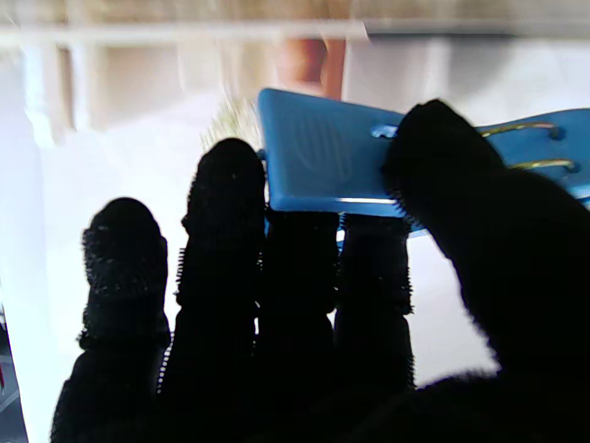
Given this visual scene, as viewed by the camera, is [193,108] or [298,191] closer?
[298,191]

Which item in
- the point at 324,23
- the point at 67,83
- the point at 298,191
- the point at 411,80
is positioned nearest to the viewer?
the point at 298,191

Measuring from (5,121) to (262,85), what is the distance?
1.772 ft

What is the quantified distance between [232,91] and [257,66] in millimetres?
56

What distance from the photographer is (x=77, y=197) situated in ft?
2.13

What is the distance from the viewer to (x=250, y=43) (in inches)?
20.81

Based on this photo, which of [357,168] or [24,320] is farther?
[24,320]

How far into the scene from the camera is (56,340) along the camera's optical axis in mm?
738

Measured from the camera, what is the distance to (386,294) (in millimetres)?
102

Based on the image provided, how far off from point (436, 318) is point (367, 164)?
0.56 meters

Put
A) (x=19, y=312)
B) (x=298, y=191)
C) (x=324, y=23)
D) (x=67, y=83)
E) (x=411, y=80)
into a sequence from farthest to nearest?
(x=19, y=312) > (x=67, y=83) > (x=411, y=80) > (x=324, y=23) > (x=298, y=191)

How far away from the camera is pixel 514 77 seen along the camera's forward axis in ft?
1.61

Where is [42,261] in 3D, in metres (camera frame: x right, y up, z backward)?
(-0.545, -0.085, -0.700)

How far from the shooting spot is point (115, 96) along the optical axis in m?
0.59

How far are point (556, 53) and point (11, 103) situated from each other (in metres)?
0.94

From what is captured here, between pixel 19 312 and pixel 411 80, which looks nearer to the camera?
pixel 411 80

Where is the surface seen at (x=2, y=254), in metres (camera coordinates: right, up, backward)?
(-0.653, -0.074, -0.720)

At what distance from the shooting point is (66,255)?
68.4 centimetres

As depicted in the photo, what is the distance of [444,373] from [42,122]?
0.88m

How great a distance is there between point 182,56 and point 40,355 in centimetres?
74.4

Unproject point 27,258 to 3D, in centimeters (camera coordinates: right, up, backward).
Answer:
(-58.2, -8.0, -70.6)

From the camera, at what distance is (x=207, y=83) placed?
21.77 inches

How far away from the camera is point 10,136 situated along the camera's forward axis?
0.65 meters
